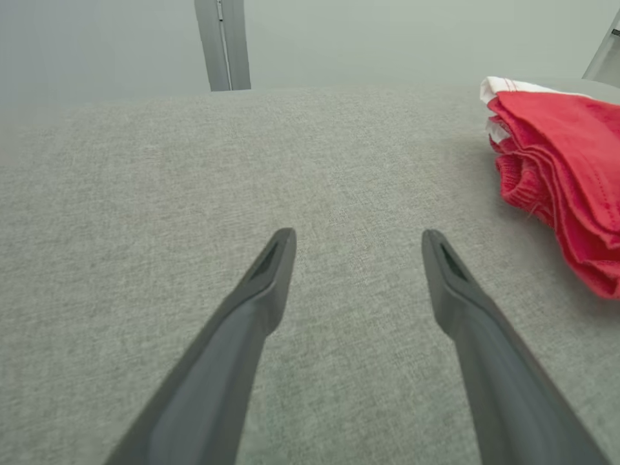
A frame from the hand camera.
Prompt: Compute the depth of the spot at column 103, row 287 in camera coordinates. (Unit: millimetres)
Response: Approximately 143 mm.

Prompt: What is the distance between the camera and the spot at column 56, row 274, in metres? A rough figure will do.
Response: The camera is 0.15 m from the spot at column 56, row 274.

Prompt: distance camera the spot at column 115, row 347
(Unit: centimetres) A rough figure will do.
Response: Around 13 cm.

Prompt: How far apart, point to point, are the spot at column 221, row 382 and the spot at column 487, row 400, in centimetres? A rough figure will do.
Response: approx 5 cm

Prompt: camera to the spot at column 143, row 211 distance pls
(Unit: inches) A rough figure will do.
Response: About 7 in.

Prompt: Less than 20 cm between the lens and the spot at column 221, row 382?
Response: yes

